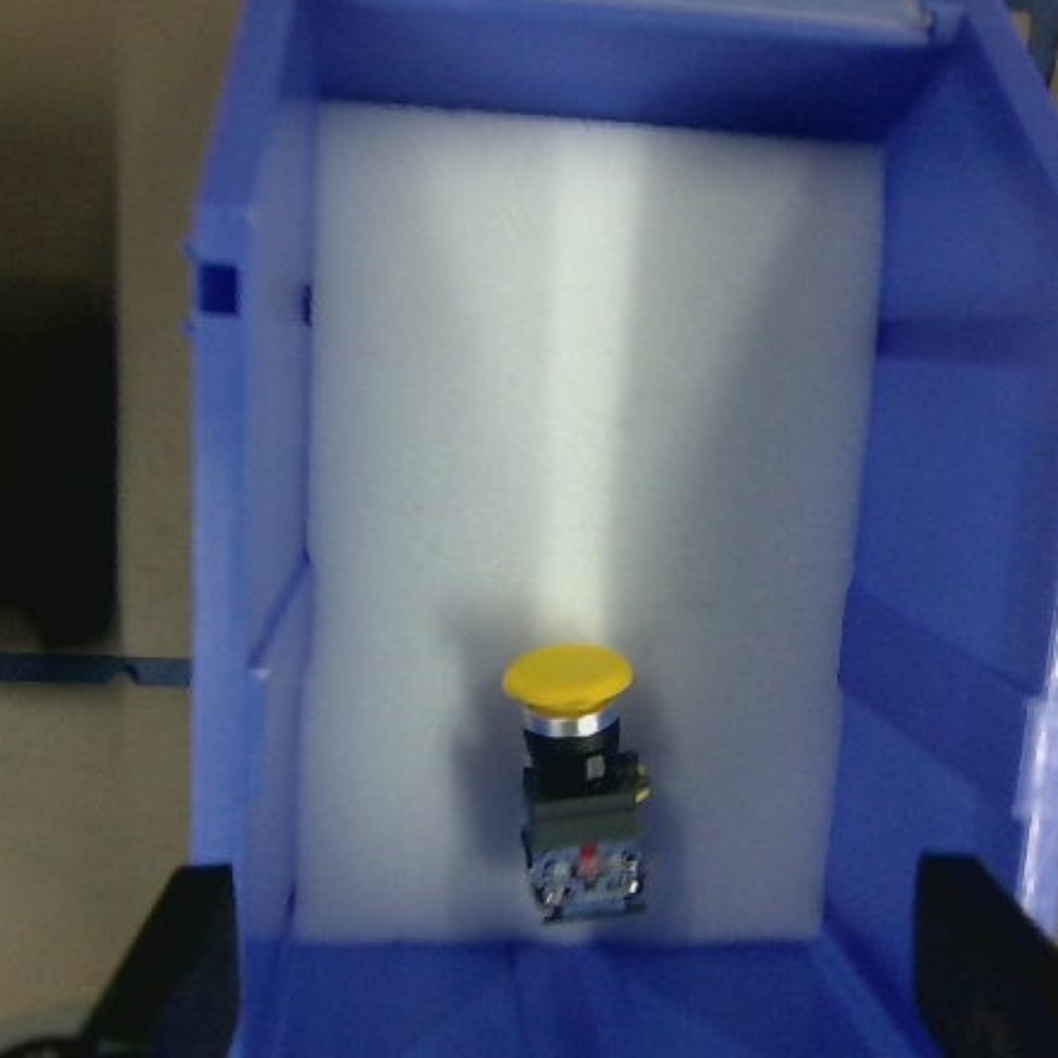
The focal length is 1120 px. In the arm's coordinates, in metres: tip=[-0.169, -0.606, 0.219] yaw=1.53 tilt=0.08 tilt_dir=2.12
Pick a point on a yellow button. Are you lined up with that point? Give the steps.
Yellow button: at (560, 680)
Going straight down, the gripper lands at: (487, 624)
Gap right in the image ≈ 0.022 m
Gap up in the image ≈ -0.014 m
Image right, in the arm's axes = (cos(yaw), sin(yaw)) = (cos(1.53), sin(1.53)) = (0.041, 0.999)
Image up, in the arm's axes = (-sin(yaw), cos(yaw)) = (-0.999, 0.041)
Move = gap right × image right + gap up × image up = 0.022 × (0.041, 0.999) + (-0.014) × (-0.999, 0.041) = (0.015, 0.021) m
New position = tip + move = (-0.169, -0.606) + (0.015, 0.021) = (-0.154, -0.585) m
Length of the move = √(0.015² + 0.021²) = 0.026 m
Lined up (within 0.02 m)? 0.026 ≥ 0.02, so no
